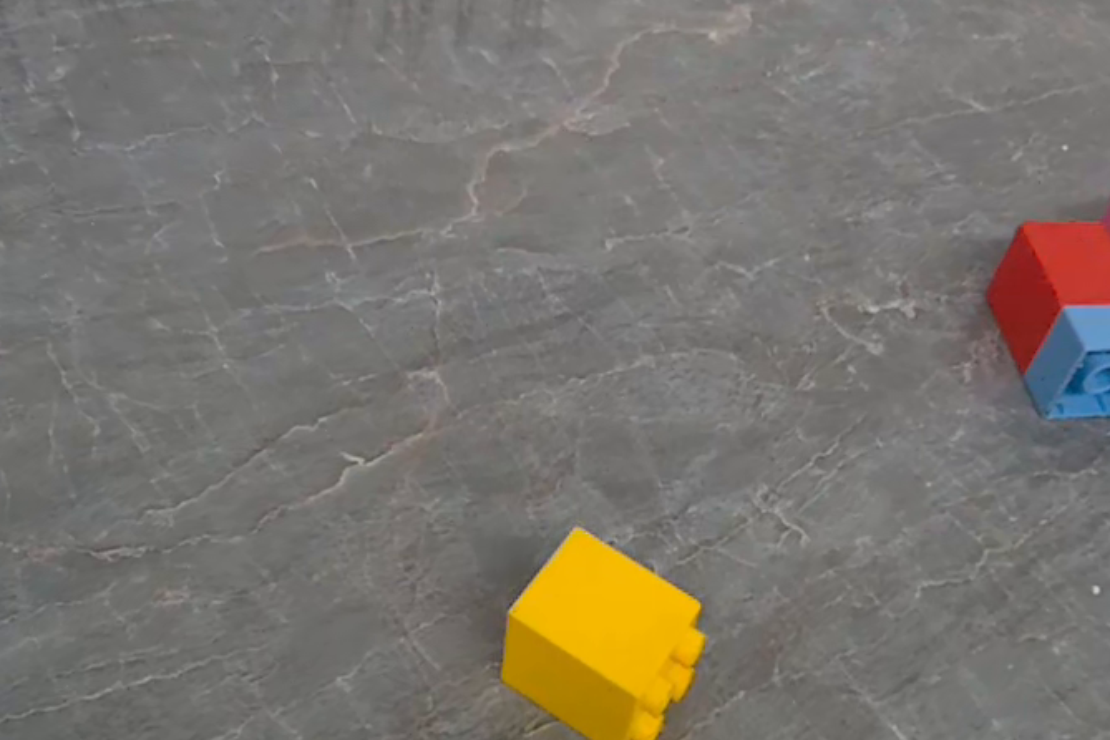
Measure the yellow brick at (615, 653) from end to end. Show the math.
Actual size ≈ 4.6 cm
Endpoints: (522, 594), (682, 695)
Apparent size = sqrt((682 - 522)^2 + (695 - 594)^2) = 189 px
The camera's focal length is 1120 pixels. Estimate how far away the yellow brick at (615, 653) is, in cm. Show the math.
Distance from the camera = focal length * actual size / apparent size = 1120 * 4.6 / 189 = 27.3 cm
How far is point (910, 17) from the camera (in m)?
0.521
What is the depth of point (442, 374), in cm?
35.8
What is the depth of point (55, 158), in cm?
39.3
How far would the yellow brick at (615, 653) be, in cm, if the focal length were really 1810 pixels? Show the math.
Distance from the camera = focal length * actual size / apparent size = 1810 * 4.6 / 189 = 44.1 cm
